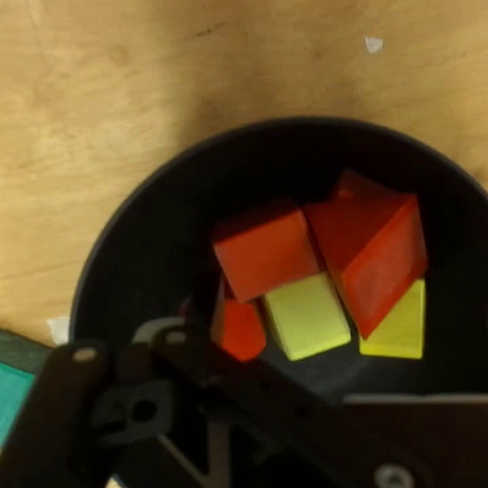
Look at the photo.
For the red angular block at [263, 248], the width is 3.6 cm.
